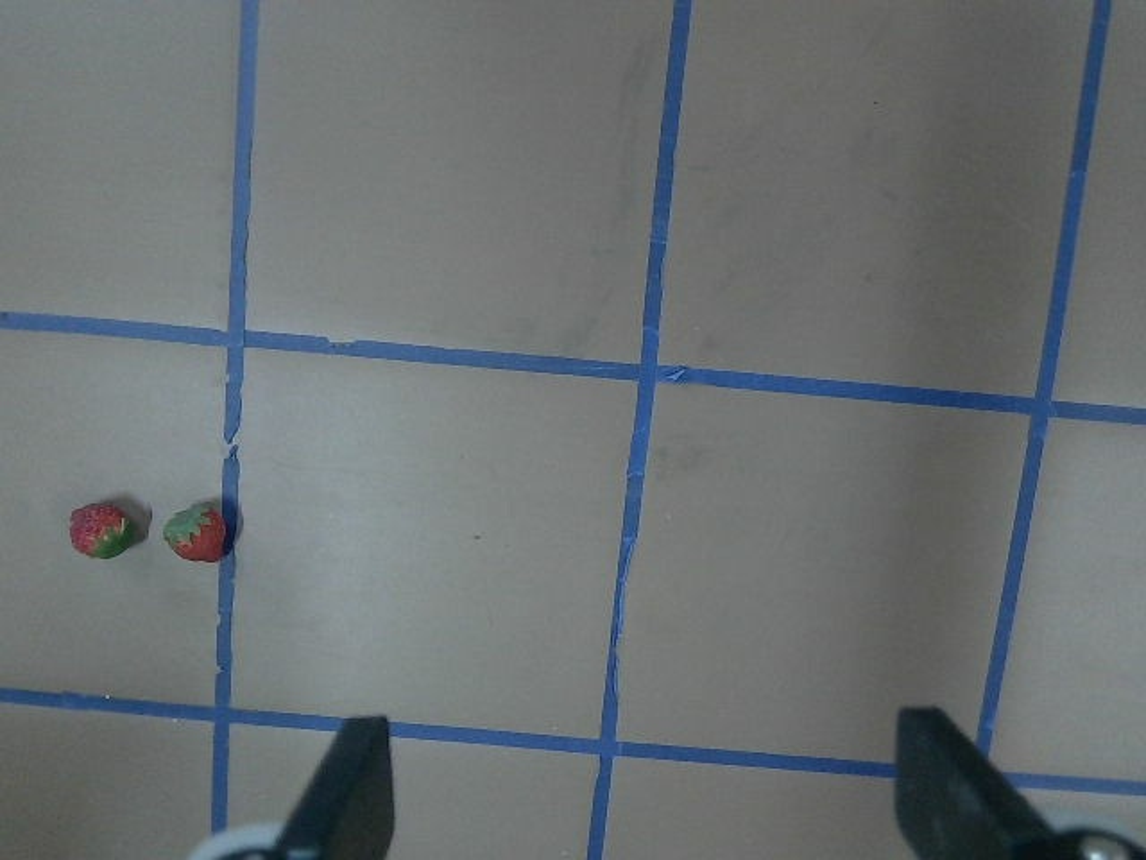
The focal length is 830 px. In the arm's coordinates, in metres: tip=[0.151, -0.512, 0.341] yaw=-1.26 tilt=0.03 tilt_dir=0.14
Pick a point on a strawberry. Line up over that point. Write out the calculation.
Strawberry: at (197, 529)
Spot straight below the gripper: (599, 486)
Gap right in the image ≈ -0.233 m
Gap up in the image ≈ -0.016 m
Image right, in the arm's axes = (cos(yaw), sin(yaw)) = (cos(-1.26), sin(-1.26)) = (0.306, -0.952)
Image up, in the arm's axes = (-sin(yaw), cos(yaw)) = (0.952, 0.306)
Move = gap right · image right + gap up · image up = -0.233 · (0.306, -0.952) + (-0.016) · (0.952, 0.306) = (-0.087, 0.217) m
Target = tip + move = (0.151, -0.512) + (-0.087, 0.217) = (0.064, -0.295) m
Length of the move = √((-0.087)² + 0.217²) = 0.234 m
Lined up before the move (within 0.02 m)? 0.234 ≥ 0.02, so no
